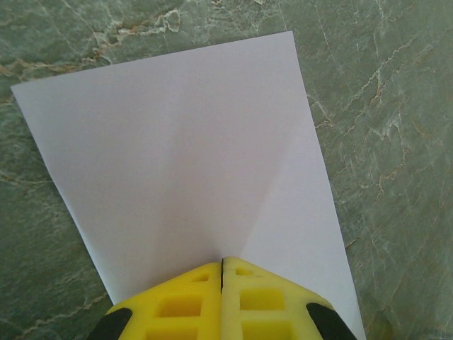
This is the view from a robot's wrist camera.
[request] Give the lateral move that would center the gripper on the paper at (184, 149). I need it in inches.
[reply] 0.5 left
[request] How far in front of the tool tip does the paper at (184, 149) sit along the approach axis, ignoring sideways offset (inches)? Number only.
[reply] 0.4
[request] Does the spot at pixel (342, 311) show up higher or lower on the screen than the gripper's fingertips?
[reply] lower
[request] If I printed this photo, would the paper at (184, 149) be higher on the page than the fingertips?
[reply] yes
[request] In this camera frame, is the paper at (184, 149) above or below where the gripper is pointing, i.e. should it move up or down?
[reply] up
